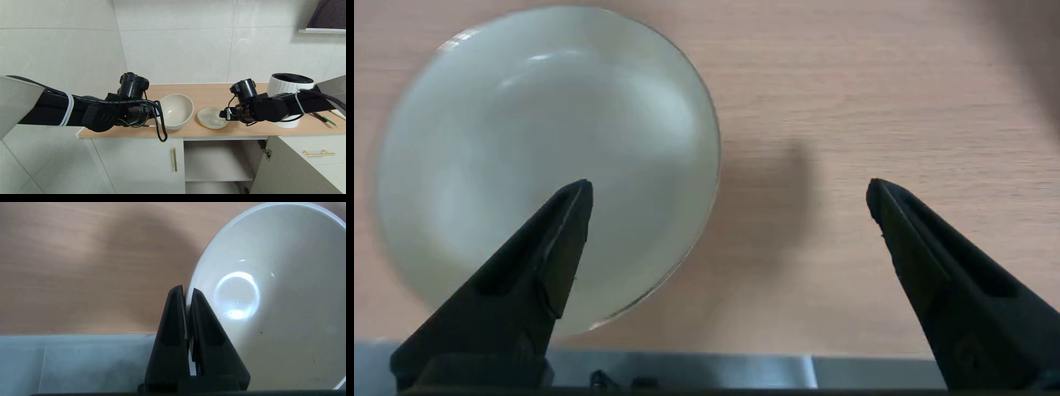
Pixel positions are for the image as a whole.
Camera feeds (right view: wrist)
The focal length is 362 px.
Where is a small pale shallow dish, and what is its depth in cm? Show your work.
Position in the image: (543, 165)
Opposite edges: (385, 133), (713, 199)
Apparent span = sqrt((713 - 385)**2 + (199 - 133)**2) = 335 px
Real span ~ 16.5 cm
Depth = focal length * real span / apparent span = 362 * 16.5 / 335 = 17.8 cm
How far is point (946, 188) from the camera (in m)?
0.17
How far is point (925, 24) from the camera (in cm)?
19.4
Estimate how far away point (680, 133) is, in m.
0.17
